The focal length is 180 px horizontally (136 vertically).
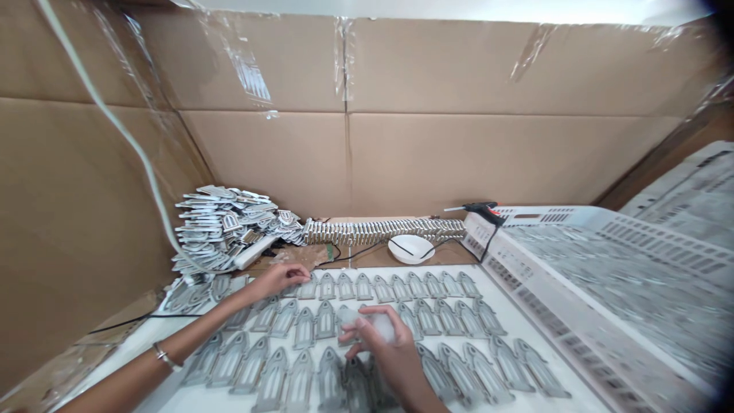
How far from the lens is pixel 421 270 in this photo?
17.76 inches

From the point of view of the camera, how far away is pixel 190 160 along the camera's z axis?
0.407 metres

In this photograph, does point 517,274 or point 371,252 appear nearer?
point 517,274

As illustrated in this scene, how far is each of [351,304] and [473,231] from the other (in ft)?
1.311

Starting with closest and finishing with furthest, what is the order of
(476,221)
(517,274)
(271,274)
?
(271,274) → (517,274) → (476,221)

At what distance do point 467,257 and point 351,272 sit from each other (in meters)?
0.327

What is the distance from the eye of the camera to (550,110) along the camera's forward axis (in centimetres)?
41.9

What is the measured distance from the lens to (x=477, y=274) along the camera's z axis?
0.447 m

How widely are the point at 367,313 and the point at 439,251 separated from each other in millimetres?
334

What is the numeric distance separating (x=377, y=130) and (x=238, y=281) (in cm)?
56.2

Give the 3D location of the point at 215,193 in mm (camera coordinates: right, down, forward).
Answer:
(-331, -37, 413)

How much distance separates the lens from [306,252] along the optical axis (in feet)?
1.606

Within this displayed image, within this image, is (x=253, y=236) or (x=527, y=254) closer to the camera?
(x=527, y=254)

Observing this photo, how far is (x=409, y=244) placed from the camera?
0.501 m

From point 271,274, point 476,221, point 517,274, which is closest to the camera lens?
point 271,274

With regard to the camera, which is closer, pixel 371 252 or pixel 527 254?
pixel 527 254

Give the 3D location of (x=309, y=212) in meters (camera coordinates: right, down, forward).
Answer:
(-0.153, 0.030, 0.548)

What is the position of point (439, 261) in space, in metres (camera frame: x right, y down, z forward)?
(0.214, 0.201, 0.481)

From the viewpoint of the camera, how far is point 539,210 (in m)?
0.551

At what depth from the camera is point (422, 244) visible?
0.496 meters

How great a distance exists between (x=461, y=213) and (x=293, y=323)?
0.576 m

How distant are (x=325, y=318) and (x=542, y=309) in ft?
1.331

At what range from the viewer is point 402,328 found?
0.247 meters
